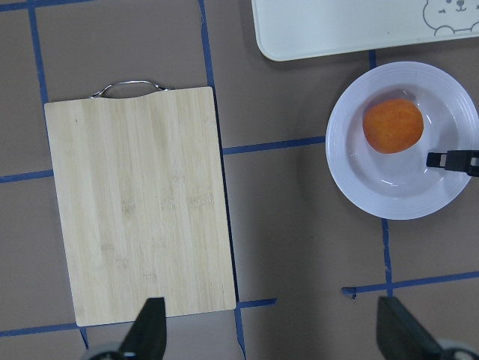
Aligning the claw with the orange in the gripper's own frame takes 18 cm right and 10 cm up.
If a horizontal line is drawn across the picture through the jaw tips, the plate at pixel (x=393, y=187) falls above it.
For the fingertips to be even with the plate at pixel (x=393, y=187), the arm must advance 36 cm.
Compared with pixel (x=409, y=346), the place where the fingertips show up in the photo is higher.
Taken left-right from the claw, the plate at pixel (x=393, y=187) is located 21 cm right.
